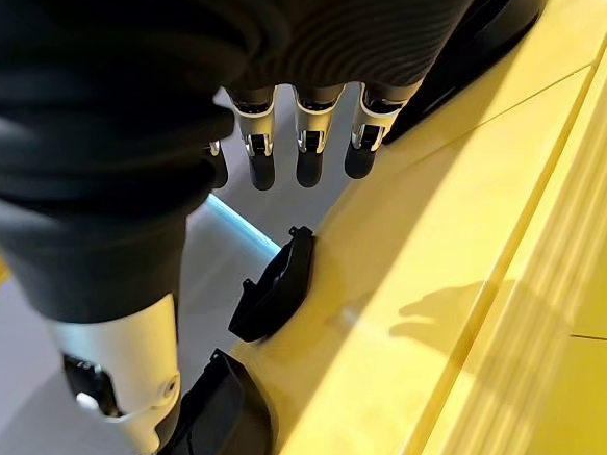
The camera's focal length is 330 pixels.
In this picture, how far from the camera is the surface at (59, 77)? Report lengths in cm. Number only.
4.1
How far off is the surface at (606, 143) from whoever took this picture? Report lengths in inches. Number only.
7.4
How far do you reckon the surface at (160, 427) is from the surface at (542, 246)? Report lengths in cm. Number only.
17.6
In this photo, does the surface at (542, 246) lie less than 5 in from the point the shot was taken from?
No
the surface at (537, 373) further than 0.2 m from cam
No
